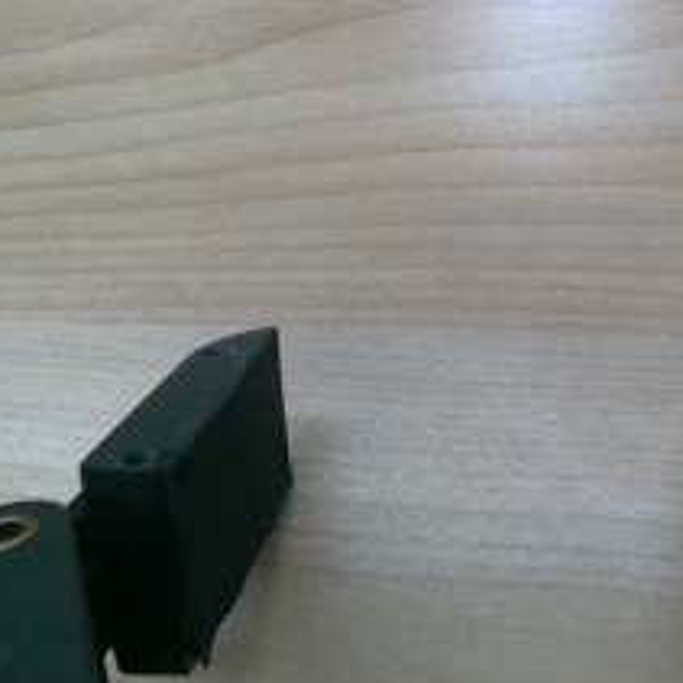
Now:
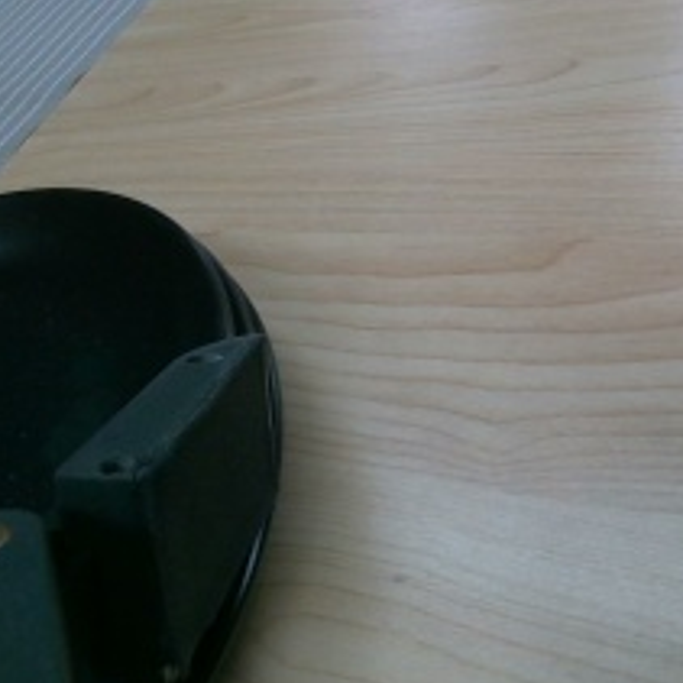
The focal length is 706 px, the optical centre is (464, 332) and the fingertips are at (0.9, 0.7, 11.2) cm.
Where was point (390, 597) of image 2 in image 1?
out of view
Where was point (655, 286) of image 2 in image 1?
[18, 46]
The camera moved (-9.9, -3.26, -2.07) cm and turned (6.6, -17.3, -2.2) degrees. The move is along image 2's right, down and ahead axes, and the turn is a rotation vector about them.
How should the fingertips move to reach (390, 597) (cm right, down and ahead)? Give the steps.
In image 1: out of view, so can't triangulate
Estimated depth ≈ 16.5 cm
Right of the camera = (x − centre x) × depth ÷ focal length = (390 − 464) × 16.5 ÷ 706 = -1.7 cm
Down from the camera = (y − centre y) × depth ÷ focal length = (597 − 332) × 16.5 ÷ 706 = 6.2 cm
Offset = (right, down, depth) − fingertips = (-1.7, 6.2, 16.5) − (0.9, 0.7, 11.2) = (-2.6, 5.5, 5.3) cm
Between the fingers? no
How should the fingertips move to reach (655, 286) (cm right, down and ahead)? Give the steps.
In image 1: (18, 46)
Lens distortion: small
Corrected for the turn = (18, 46) rotated by (-6.6, 17.3, 2.2) degrees = (293, 155)
Parallax in x = 293 − 655 = -362 px
Pixels from centre = 293 − 464 = -171 px
Depth = (focal length × move right − pixels from centre × move ahead) ÷ parallax = (706 × (-9.9) − (-171) × (-2.07)) ÷ (-362) = (-6989.4 − 353.97) ÷ (-362) = -7343.37 ÷ (-362) = 20.3 cm
Right of the camera = (x − centre x) × depth ÷ focal length = (655 − 464) × 20.3 ÷ 706 = 5.5 cm
Down from the camera = (y − centre y) × depth ÷ focal length = (286 − 332) × 20.3 ÷ 706 = -1.3 cm
Offset = (right, down, depth) − fingertips = (5.5, -1.3, 20.3) − (0.9, 0.7, 11.2) = (4.6, -2.0, 9.1) cm
Between the fingers? no
